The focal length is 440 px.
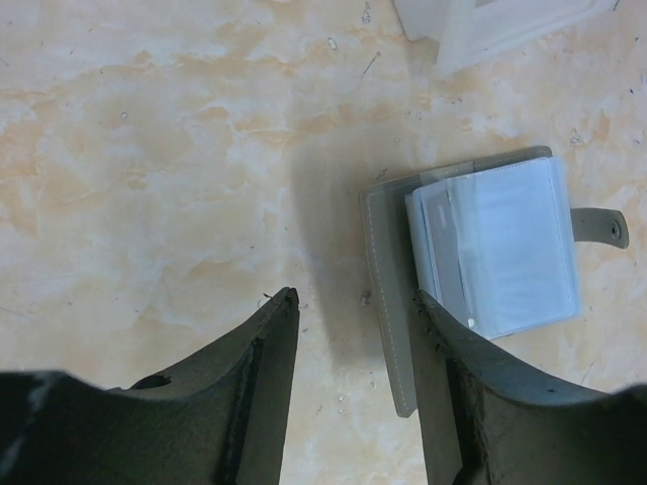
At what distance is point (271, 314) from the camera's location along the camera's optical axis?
0.384 feet

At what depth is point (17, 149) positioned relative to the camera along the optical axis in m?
0.179

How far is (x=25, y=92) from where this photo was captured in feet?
0.586

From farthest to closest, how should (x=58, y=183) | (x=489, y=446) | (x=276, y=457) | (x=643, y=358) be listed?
1. (x=643, y=358)
2. (x=58, y=183)
3. (x=276, y=457)
4. (x=489, y=446)

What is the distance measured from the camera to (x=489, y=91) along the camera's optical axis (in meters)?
0.246

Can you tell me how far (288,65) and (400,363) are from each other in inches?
6.23

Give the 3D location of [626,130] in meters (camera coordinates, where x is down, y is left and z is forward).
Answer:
(-0.076, -0.206, 0.282)

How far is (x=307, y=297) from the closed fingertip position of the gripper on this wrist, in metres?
0.072

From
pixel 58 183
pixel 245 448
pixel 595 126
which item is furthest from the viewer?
pixel 595 126

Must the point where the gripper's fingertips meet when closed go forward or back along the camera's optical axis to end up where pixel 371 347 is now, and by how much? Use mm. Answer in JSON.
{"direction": "forward", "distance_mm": 82}

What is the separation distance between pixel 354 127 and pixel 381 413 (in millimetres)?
153

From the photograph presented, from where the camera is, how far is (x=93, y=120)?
7.34 inches

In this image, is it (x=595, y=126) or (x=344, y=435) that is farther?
(x=595, y=126)

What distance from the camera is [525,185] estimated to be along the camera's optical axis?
0.237m

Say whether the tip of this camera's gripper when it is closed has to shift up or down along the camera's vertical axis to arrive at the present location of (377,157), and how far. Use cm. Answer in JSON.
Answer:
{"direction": "up", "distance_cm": 6.4}

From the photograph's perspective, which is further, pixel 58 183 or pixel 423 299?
pixel 58 183

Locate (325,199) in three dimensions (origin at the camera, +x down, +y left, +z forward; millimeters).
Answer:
(-21, -1, 218)

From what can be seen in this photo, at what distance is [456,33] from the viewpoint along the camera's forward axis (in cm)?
18.9

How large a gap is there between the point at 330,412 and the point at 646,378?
0.245m

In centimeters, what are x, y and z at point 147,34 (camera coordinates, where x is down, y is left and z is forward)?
(-8.9, 7.5, 19.1)

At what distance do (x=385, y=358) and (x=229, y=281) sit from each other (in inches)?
3.59

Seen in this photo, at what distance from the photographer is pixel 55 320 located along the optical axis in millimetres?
186

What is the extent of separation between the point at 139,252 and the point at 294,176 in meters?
0.078

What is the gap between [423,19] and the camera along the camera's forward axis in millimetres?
225

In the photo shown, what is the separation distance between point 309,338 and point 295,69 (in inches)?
5.21

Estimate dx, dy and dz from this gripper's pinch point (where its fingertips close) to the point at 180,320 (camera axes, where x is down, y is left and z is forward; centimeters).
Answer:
(1.6, 7.4, 5.2)

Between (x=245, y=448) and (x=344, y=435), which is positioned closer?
(x=245, y=448)
